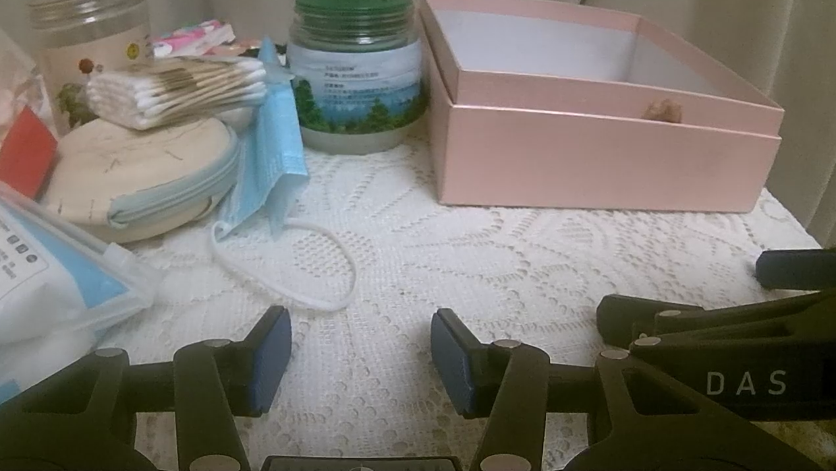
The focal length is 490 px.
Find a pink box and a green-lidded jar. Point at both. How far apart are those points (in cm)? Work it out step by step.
Pink box: at (542, 92), depth ≈ 19.9 cm
Green-lidded jar: at (352, 41), depth ≈ 23.3 cm
Offset across the image ≈ 8.9 cm
Depth offset = 23.3 − 19.9 = 3.4 cm
Total distance = √(offset across the image² + depth offset²) = √(8.9² + 3.4²) = 9.5 cm
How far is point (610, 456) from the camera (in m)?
0.058
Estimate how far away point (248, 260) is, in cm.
19.1
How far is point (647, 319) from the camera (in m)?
0.146
